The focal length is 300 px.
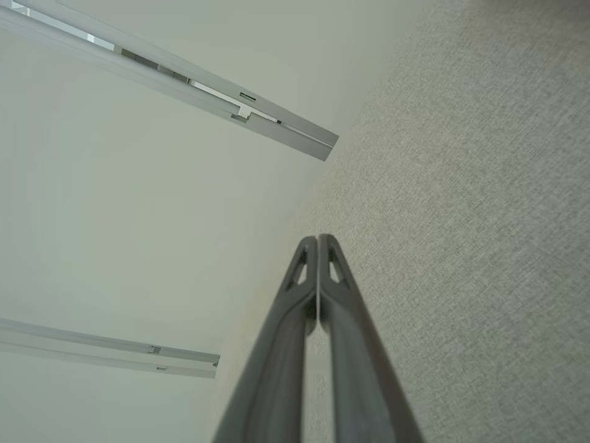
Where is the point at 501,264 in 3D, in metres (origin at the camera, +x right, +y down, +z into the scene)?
(0.109, 0.023, 0.155)

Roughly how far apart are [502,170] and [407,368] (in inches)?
5.25

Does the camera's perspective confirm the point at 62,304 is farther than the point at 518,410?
Yes

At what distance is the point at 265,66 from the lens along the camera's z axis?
2.084ft

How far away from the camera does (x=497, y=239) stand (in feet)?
0.529

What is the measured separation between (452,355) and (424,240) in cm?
7.5

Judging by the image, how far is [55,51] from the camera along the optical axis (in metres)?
0.597

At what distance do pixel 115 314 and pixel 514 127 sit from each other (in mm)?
1240

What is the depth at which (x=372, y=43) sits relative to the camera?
2.017 feet

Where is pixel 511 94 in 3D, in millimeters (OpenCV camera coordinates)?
(135, -80, 181)

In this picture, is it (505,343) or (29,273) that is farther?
(29,273)

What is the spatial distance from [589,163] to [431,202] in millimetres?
91

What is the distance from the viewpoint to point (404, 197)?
0.794 feet

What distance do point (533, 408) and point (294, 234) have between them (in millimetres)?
358

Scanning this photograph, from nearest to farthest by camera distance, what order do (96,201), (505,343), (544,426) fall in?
(544,426)
(505,343)
(96,201)

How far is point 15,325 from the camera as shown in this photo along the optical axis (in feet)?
3.471

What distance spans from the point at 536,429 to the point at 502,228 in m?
0.094

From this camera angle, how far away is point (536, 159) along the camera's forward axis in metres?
0.155

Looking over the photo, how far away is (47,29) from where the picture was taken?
1.846 feet

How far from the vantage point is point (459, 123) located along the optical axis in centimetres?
21.3

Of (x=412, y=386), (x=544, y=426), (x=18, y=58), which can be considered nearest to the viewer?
(x=544, y=426)

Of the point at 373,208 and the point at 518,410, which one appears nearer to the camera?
the point at 518,410

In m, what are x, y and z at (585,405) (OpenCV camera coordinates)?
(0.115, 0.073, 0.110)
